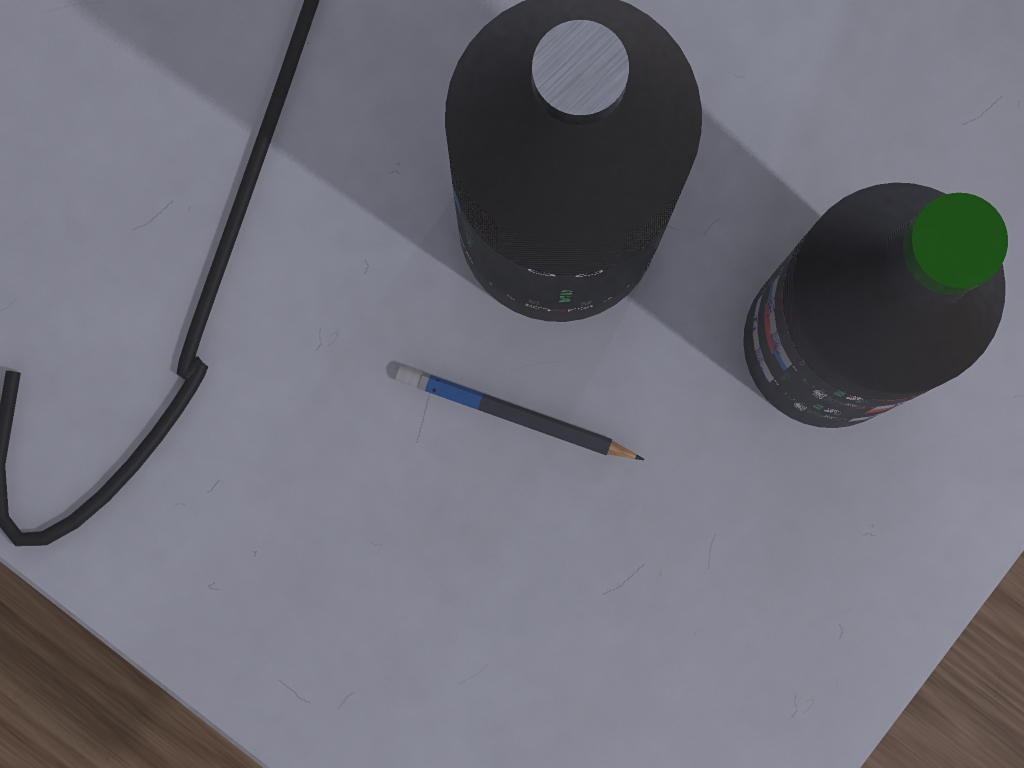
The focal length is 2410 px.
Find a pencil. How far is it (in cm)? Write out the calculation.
Position in the image: (511, 412)
Opposite edges: (396, 371), (643, 459)
Span in pixels = √((643 − 396)² + (459 − 371)²) = 262 px
Physical span ≈ 11.3 cm
Distance = focal length × physical span ÷ span in pixels = 2410 × 11.3 ÷ 262 = 103.9 cm
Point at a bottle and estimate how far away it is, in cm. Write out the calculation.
Position in the image: (878, 304)
Opposite edges: (831, 207), (924, 392)
Span in pixels = √((924 − 831)² + (392 − 207)²) = 207 px
Physical span ≈ 7.4 cm
Distance = focal length × physical span ÷ span in pixels = 2410 × 7.4 ÷ 207 = 86.2 cm
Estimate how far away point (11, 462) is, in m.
1.044
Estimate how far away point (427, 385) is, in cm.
104.1
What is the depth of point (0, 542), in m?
1.041
